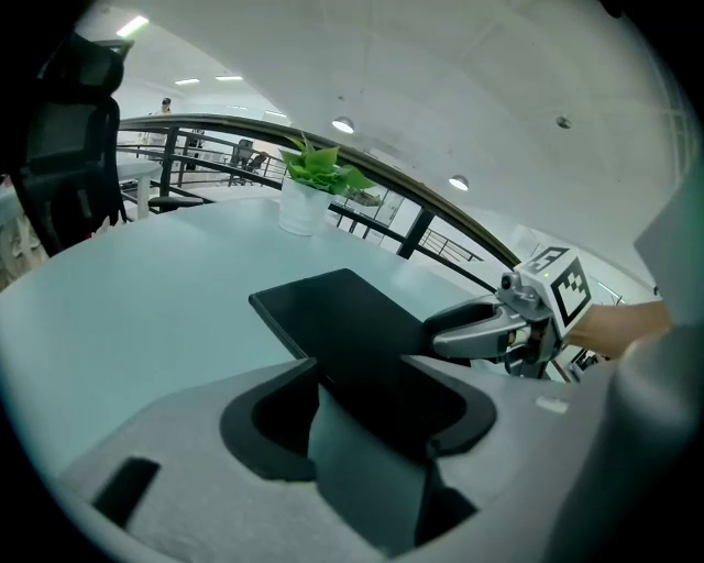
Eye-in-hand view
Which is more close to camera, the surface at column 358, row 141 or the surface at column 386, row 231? the surface at column 386, row 231
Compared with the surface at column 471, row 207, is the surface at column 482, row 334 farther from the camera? no
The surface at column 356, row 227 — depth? about 278.2in
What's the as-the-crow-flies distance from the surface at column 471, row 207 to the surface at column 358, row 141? about 165.8in
